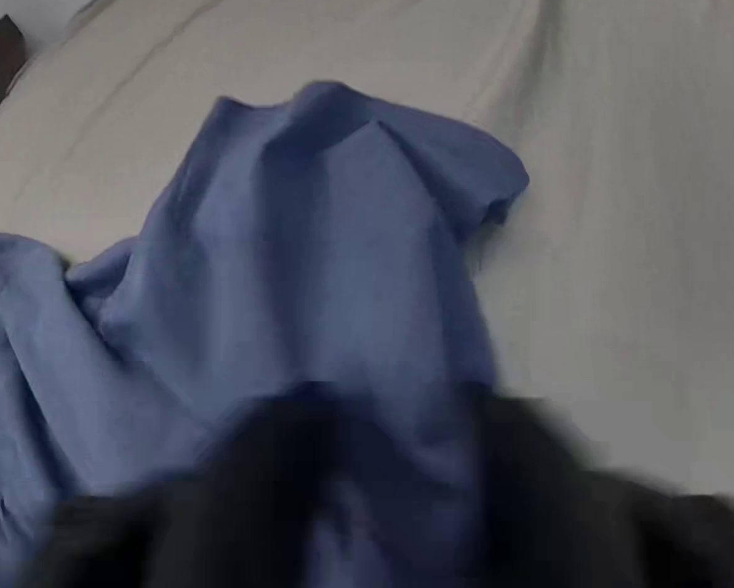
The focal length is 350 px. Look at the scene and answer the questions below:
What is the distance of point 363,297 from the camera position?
6.43 inches

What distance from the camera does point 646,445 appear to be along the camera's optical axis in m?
0.095

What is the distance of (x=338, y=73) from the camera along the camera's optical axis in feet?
0.601

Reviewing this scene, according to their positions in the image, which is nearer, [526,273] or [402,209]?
[526,273]

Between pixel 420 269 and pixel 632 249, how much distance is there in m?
0.093

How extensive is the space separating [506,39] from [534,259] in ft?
0.478

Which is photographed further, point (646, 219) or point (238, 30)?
point (238, 30)

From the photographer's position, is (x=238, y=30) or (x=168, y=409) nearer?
(x=168, y=409)

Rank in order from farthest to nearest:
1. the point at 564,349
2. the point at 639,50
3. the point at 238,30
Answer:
the point at 238,30 → the point at 639,50 → the point at 564,349

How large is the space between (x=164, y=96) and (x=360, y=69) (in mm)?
171

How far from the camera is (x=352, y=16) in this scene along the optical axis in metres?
0.205

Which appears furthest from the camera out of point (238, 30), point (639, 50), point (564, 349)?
point (238, 30)

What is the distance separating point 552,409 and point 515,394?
0.047 ft

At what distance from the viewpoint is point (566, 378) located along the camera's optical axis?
0.363 feet

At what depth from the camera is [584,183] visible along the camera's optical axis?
0.129m

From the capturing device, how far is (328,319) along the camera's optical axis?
167 millimetres

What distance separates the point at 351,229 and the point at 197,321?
0.315 feet

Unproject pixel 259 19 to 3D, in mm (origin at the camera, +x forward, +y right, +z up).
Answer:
(237, -100, 233)

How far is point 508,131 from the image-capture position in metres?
0.144

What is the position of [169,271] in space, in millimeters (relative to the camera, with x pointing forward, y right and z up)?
(180, -111, 9)

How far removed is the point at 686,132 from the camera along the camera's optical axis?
12.0 centimetres

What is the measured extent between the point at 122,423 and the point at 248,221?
0.487ft

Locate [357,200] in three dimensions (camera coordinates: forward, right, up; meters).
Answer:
(0.178, -0.005, 0.048)
